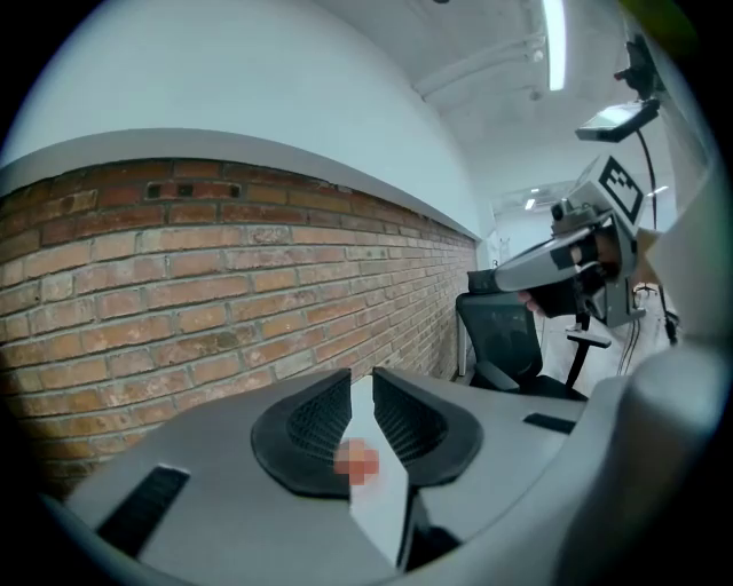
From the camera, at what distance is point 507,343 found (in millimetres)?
795

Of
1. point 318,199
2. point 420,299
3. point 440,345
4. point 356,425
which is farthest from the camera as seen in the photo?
point 440,345

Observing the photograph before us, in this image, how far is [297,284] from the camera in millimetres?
442

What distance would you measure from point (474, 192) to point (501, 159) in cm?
78.9

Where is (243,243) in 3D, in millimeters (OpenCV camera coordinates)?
(-281, -108, 343)

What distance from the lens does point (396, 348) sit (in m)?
0.753

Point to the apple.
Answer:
(357, 461)

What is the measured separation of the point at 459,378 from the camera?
1490mm

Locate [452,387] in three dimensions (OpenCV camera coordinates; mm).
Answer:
(46, 51, 77)

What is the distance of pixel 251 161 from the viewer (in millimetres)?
300

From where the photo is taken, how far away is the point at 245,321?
1.128 ft

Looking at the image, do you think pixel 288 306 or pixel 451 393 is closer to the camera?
pixel 451 393

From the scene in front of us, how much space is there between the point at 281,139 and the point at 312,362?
552 mm

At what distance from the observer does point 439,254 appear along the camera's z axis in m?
1.187

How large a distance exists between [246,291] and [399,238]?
67.6 centimetres

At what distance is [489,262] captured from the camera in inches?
93.34

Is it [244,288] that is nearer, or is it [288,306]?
[244,288]

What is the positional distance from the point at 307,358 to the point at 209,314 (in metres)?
0.271
